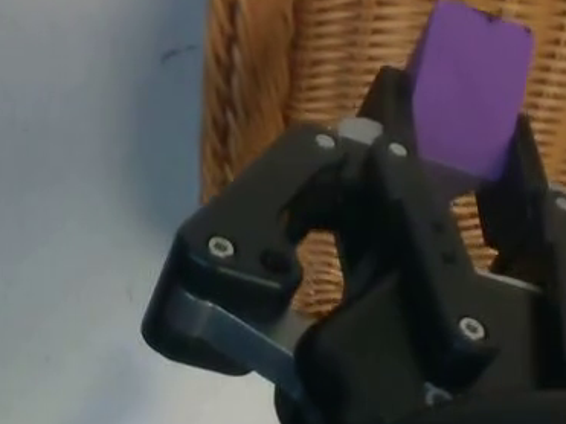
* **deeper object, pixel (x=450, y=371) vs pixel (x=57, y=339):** Pixel (x=57, y=339)
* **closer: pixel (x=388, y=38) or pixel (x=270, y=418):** Pixel (x=388, y=38)
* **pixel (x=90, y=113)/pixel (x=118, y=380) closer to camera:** Pixel (x=90, y=113)
